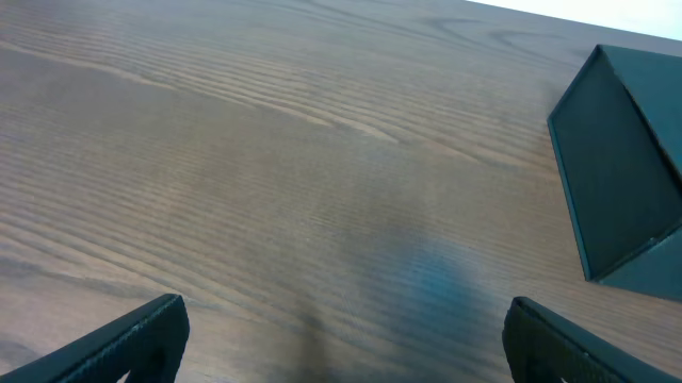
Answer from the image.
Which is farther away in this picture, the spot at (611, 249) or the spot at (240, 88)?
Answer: the spot at (240, 88)
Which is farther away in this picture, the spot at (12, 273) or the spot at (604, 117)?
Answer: the spot at (604, 117)
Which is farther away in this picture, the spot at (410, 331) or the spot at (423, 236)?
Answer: the spot at (423, 236)
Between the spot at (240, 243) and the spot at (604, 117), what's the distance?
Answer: 0.29m
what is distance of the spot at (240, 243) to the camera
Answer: 0.24m
